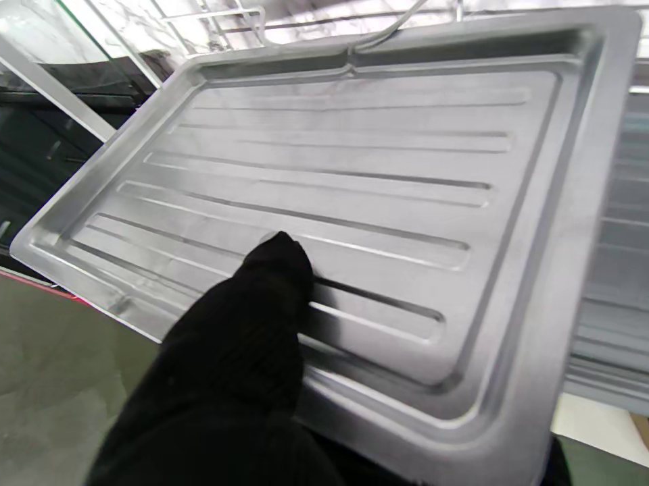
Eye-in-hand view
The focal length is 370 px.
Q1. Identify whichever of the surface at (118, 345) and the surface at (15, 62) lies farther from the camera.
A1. The surface at (118, 345)

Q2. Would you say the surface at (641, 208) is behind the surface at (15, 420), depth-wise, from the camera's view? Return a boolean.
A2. False

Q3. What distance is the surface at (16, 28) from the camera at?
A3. 33 cm

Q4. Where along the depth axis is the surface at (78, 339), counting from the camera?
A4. 70 cm

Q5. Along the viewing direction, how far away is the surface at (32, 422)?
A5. 64 cm

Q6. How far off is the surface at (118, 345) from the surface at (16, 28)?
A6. 53 cm

